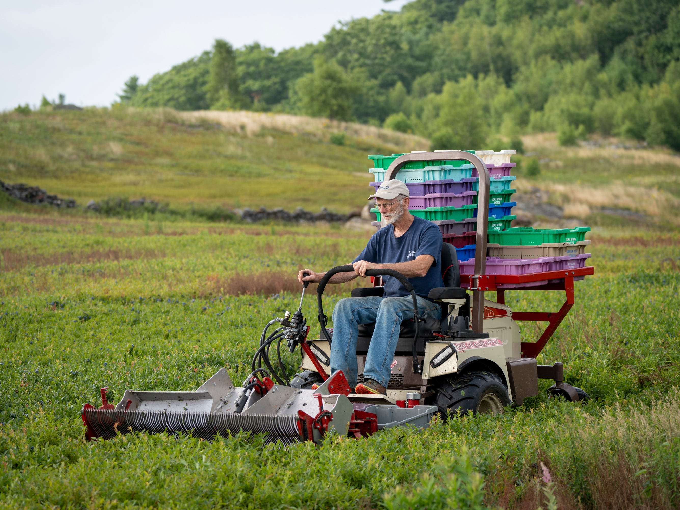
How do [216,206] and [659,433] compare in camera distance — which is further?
[216,206]

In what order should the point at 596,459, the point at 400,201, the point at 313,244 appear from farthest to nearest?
the point at 313,244, the point at 400,201, the point at 596,459

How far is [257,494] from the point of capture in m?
8.35

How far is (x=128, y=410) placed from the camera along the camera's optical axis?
1103 centimetres

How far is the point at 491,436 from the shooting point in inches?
413

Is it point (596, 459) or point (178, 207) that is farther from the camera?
point (178, 207)

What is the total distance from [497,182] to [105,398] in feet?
17.7

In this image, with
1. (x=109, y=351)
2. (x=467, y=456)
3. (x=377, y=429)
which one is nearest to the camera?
(x=467, y=456)

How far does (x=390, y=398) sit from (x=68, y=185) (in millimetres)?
59918

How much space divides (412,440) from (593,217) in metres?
67.0

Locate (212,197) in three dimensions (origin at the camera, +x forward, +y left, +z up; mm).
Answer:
(72886, 6774, 3061)

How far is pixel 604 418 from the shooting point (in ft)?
35.5

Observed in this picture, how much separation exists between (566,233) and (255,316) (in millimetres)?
8065

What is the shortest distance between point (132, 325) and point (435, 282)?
8.88 m

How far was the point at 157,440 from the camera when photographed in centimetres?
1039

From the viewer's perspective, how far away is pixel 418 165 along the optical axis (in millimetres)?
14796

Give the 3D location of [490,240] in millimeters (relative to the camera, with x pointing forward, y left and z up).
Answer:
(14466, -1592, 152)

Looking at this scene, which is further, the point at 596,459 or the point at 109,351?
the point at 109,351

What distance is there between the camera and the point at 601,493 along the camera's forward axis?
881 cm

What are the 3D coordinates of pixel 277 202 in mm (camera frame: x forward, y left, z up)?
(71601, 3280, 2726)

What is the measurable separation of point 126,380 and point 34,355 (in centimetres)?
274

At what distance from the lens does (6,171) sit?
69368 millimetres

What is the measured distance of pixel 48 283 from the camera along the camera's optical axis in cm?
2636
